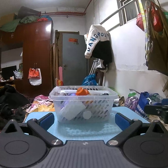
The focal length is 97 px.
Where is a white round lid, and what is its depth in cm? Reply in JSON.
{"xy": [87, 114], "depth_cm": 39.9}
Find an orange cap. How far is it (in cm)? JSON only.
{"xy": [82, 91], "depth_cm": 38.4}
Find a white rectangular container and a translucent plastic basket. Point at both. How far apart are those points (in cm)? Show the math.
White rectangular container: at (72, 109), depth ≈ 38.0 cm
Translucent plastic basket: at (98, 113), depth ≈ 40.1 cm
Gap in the image plane ≈ 10.9 cm
Depth gap = 40.1 - 38.0 = 2.1 cm
Distance = sqrt(gap in the image plane^2 + depth gap^2) = sqrt(10.9^2 + 2.1^2) = 11.1 cm
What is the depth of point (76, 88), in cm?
52.2
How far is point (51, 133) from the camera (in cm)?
32.0
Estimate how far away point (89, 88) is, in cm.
53.3
